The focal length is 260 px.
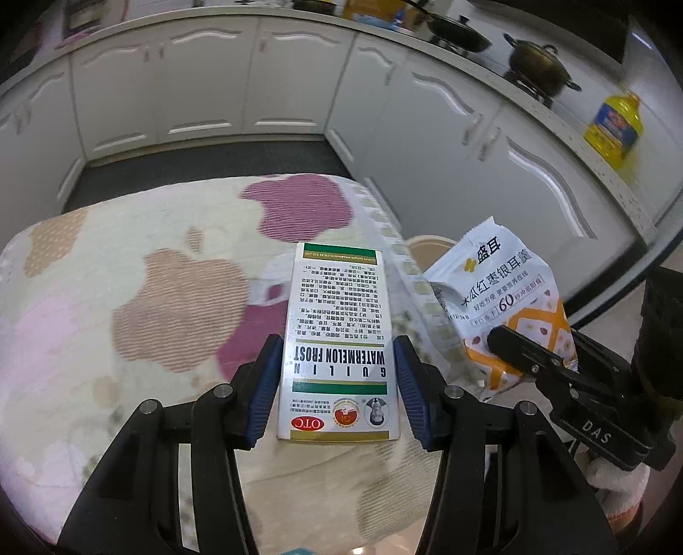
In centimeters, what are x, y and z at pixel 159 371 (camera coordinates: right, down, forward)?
(-13.3, 6.8, 15.5)

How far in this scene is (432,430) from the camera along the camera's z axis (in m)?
0.065

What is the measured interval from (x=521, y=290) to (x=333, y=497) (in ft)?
0.633

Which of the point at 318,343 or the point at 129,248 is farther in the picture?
the point at 129,248

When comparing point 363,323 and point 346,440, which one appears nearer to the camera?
point 346,440

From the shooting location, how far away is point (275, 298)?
21.8 cm

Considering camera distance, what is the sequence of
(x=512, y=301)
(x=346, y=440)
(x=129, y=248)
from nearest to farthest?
(x=346, y=440) → (x=512, y=301) → (x=129, y=248)

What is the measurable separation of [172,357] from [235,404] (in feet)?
0.433

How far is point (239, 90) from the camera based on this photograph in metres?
0.939

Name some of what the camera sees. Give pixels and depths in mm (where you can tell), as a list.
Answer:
- pouch [508,299]: 149 mm
- patterned cloth [128,299]: 174 mm
- box [340,342]: 113 mm
- yellow oil bottle [615,124]

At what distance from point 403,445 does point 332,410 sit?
122 millimetres

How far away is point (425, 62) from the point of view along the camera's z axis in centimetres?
60.1

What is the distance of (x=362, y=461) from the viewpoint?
160mm

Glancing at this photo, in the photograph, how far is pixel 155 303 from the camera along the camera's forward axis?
18.2 centimetres

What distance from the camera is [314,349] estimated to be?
0.109 m

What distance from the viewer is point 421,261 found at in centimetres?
45.8

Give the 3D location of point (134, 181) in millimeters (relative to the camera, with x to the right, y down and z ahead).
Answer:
(-927, -445, 868)

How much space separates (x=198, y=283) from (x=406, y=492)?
0.243m
